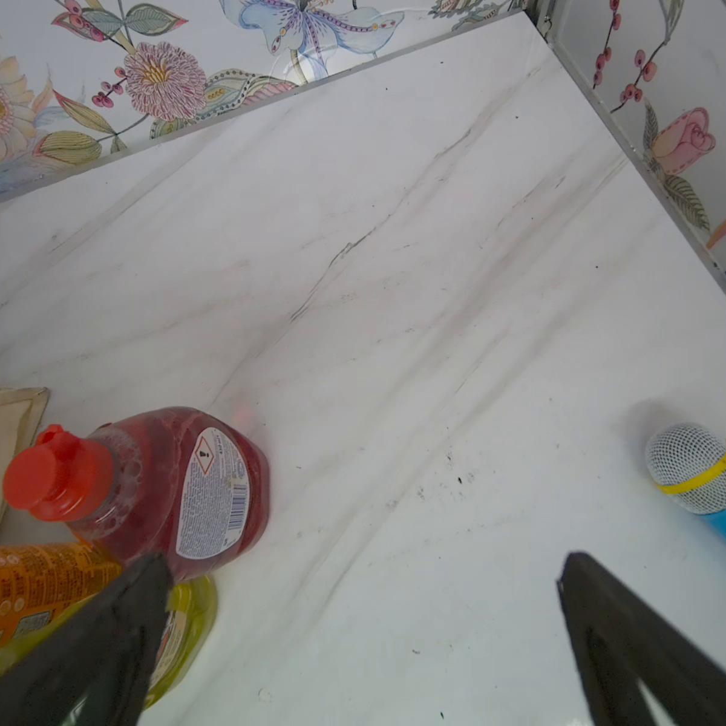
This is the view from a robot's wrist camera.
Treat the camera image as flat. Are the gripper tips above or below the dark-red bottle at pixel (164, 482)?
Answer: Below
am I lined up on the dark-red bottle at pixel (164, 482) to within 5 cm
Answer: Nope
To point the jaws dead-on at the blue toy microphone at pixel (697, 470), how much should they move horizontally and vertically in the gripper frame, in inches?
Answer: right by 8 / down by 4
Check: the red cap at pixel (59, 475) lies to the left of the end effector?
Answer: Yep
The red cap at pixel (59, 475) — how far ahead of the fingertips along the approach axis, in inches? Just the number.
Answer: 2
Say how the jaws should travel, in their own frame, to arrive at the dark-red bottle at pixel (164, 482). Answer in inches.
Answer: left by 4 / down by 2 / forward by 3
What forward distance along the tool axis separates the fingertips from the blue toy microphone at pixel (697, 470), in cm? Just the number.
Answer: 14
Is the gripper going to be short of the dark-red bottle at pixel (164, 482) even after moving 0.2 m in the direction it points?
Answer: Nope
